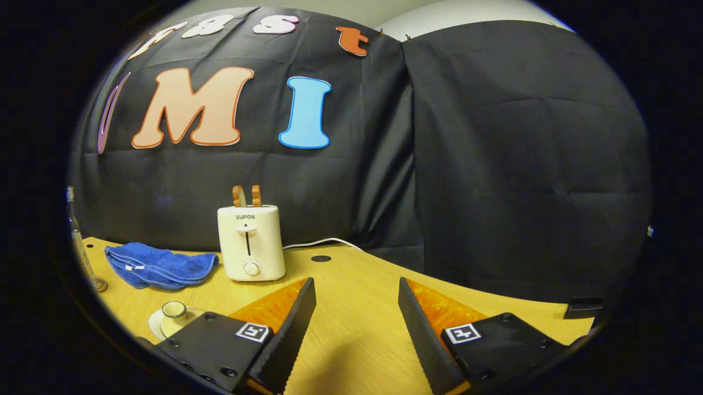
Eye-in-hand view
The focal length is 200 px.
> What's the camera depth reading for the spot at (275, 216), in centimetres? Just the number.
39.1
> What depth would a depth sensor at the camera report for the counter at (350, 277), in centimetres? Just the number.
40.4
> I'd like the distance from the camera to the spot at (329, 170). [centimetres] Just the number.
66.3
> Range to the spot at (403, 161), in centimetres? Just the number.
75.7
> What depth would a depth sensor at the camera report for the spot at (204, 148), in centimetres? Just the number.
45.7
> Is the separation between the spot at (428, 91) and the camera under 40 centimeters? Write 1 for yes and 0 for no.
0
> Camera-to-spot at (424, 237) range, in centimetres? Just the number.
73.6
